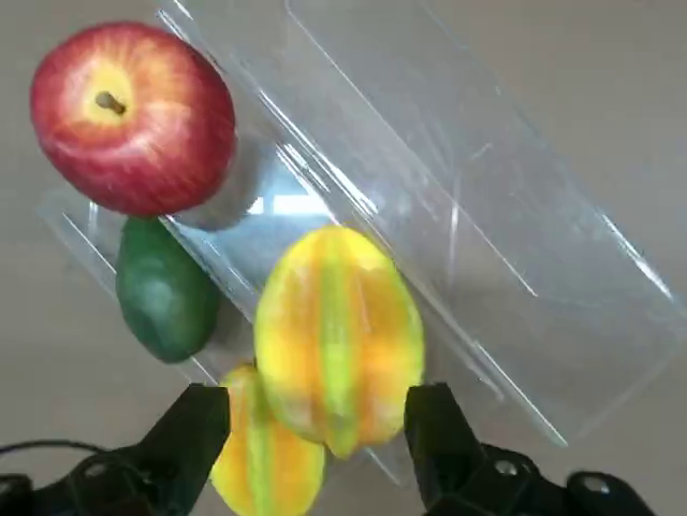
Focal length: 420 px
### Along the viewing direction, how far away is the red apple, in mm?
154 mm

### Would point x=617, y=333 be more than 570 mm from the camera in this shot? (yes/no)
no

### I want to know how far the green fruit at x=164, y=291 is from the camera. (in mm)
235 mm

### Depth order question: does point x=459, y=90 come after point x=315, y=493 going away from the camera? (yes/no)
yes

### Need the closer of the yellow star fruit at x=338, y=339 and point x=238, y=258 to the camera.
the yellow star fruit at x=338, y=339

